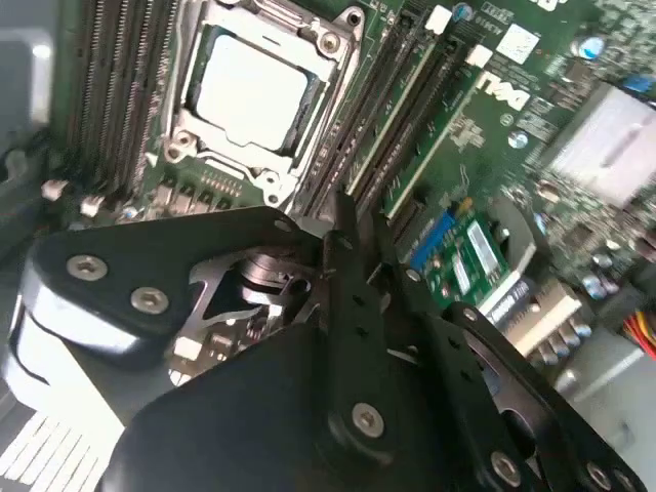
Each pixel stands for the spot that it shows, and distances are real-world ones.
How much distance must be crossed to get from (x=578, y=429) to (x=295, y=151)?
156 mm

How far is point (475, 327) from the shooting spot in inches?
4.68

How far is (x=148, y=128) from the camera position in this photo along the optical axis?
20.3cm

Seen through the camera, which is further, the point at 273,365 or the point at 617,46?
the point at 617,46

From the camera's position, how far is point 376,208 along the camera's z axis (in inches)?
8.37

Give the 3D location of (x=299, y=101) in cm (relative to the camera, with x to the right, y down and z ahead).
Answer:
(-1.2, -6.4, 18.4)

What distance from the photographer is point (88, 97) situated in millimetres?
197

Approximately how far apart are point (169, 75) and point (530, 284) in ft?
0.591

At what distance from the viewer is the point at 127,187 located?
0.220 m

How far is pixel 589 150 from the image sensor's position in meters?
0.180

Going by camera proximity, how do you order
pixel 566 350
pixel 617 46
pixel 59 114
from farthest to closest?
pixel 566 350 → pixel 59 114 → pixel 617 46

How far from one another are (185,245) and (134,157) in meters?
0.148

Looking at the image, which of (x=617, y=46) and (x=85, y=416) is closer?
(x=85, y=416)

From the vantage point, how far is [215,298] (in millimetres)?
104

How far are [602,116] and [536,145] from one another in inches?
1.10

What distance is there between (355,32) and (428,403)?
0.151 metres

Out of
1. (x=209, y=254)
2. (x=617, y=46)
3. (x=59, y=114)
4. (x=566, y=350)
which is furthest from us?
(x=566, y=350)

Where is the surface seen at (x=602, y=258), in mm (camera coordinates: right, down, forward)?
(150, 9, 219)

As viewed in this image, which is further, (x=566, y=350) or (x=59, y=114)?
(x=566, y=350)

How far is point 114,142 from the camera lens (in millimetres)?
208

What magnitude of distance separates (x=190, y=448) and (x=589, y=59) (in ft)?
0.668

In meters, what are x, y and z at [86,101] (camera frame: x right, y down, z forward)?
(-0.118, -0.070, 0.198)

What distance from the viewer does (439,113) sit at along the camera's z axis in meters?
0.178
